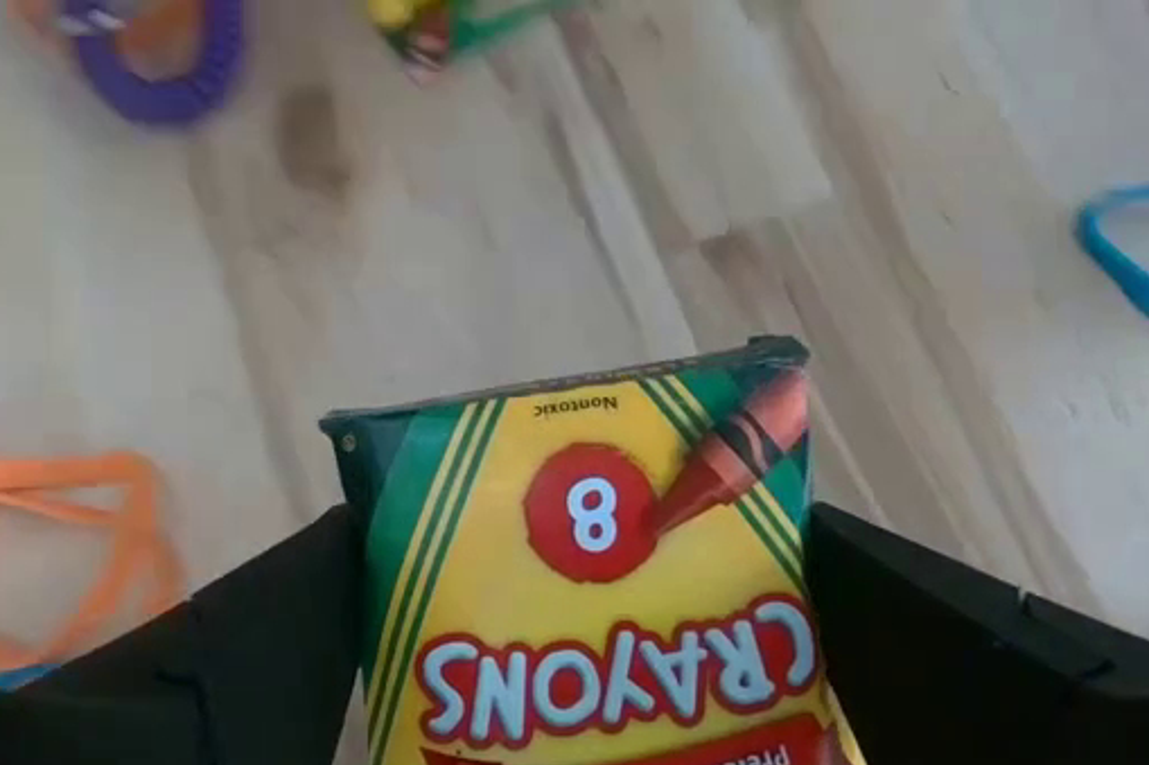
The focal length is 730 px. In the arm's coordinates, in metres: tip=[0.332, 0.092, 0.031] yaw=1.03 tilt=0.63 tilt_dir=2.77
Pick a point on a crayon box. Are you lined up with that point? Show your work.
Crayon box: at (603, 565)
Where the gripper would land if lowered straight down: (598, 526)
Gap right in the picture ≈ 0.001 m
Gap up in the picture ≈ -0.007 m
Picture right, in the arm's axes = (cos(yaw), sin(yaw)) = (cos(1.03), sin(1.03)) = (0.515, 0.857)
Picture up, in the arm's axes = (-sin(yaw), cos(yaw)) = (-0.857, 0.515)
Move = gap right · picture right + gap up · picture up = 0.001 · (0.515, 0.857) + (-0.007) · (-0.857, 0.515) = (0.007, -0.003) m
New position = tip + move = (0.332, 0.092) + (0.007, -0.003) = (0.339, 0.089) m
Length of the move = √(0.007² + (-0.003)²) = 0.008 m
Lined up (within 0.02 m)? 0.008 < 0.02, so yes
